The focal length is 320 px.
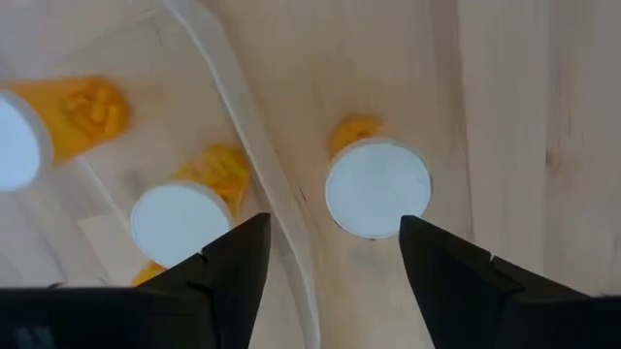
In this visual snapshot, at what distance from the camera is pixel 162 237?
5.52 inches

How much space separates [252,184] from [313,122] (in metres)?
0.057

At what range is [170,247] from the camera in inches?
5.57

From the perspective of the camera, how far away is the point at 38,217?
0.218 m

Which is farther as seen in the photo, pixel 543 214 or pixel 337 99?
pixel 543 214

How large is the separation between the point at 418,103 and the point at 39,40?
0.218 m

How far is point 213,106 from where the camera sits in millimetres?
187

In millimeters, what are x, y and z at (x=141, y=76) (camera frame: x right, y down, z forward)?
(-99, -59, 180)

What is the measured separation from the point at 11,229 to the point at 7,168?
134 mm

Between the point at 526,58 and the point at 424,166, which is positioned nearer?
the point at 424,166

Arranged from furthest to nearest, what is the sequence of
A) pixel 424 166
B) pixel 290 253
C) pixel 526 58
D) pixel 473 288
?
pixel 290 253 → pixel 526 58 → pixel 424 166 → pixel 473 288

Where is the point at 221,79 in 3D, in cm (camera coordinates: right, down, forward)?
(-5.3, -5.7, 18.1)

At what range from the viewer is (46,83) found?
14.9 cm

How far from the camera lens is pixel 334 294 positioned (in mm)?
244

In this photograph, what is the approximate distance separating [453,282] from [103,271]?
0.256 meters

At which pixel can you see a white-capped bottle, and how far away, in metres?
[377, 187], 0.133 metres

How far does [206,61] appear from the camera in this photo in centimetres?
17.7

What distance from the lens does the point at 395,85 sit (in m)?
0.181
